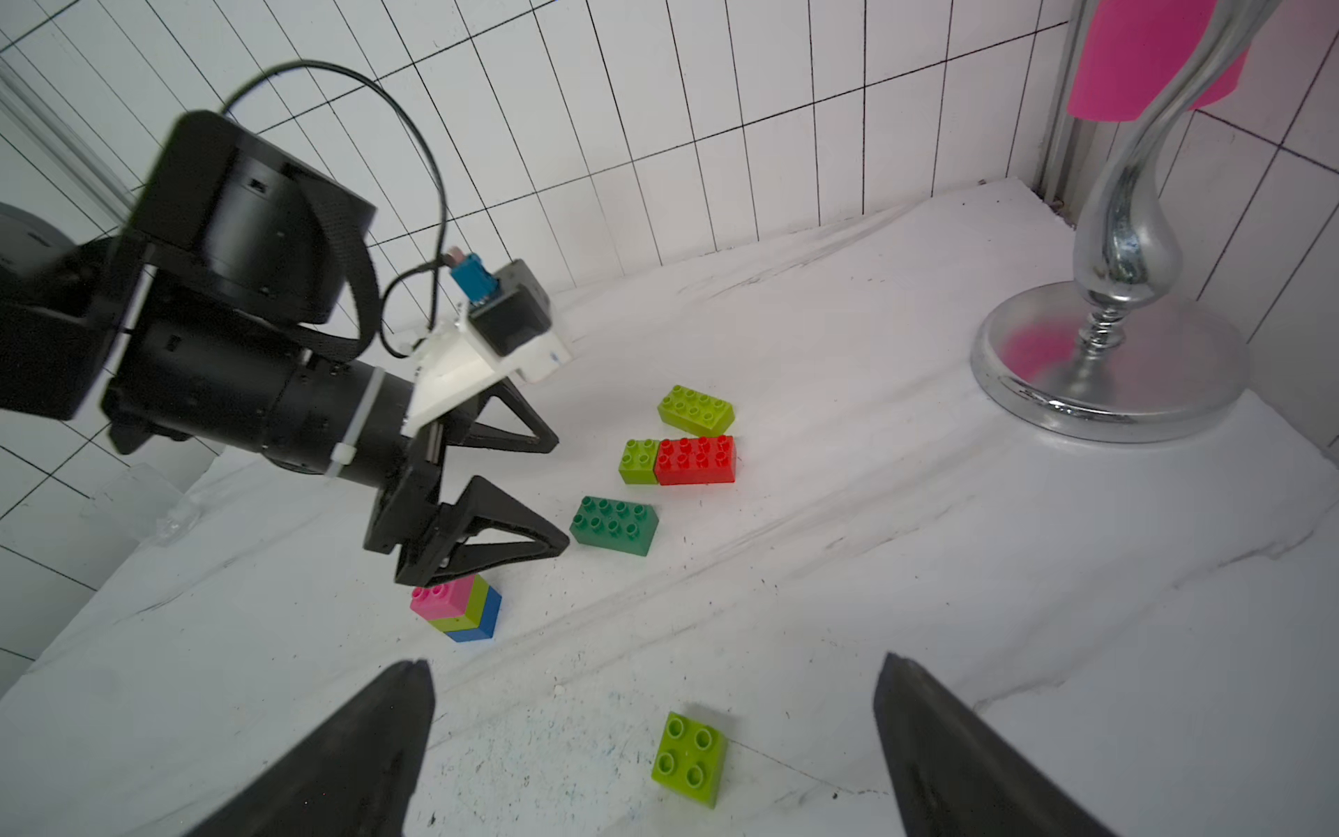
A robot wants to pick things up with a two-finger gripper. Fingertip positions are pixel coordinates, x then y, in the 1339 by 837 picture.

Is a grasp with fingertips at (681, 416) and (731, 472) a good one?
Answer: No

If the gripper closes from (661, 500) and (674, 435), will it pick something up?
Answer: Yes

